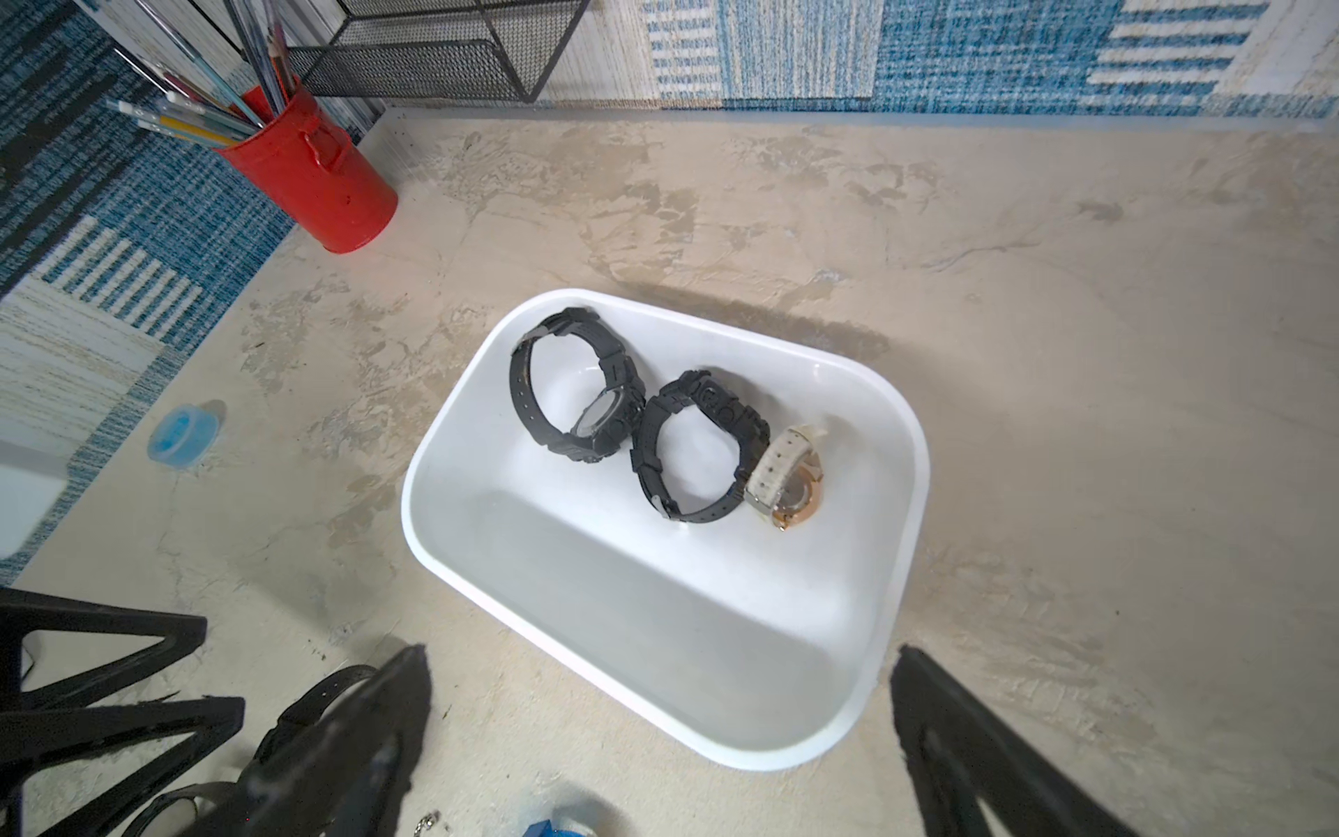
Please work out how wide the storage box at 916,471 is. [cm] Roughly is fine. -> Around 17 cm across.
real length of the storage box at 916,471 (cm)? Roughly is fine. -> It comes to about 25 cm.
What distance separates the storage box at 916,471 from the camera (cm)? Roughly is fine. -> Approximately 19 cm.
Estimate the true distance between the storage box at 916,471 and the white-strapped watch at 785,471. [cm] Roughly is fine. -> roughly 5 cm
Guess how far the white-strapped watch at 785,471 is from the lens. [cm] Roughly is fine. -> Close to 22 cm.
